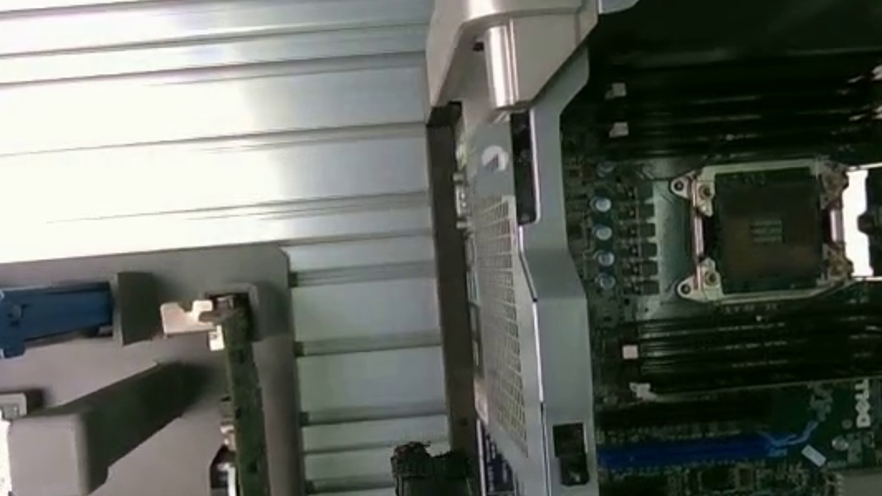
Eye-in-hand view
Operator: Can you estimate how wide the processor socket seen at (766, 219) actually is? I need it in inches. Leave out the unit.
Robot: 3.2
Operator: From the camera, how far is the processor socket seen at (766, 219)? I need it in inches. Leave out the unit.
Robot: 13.8
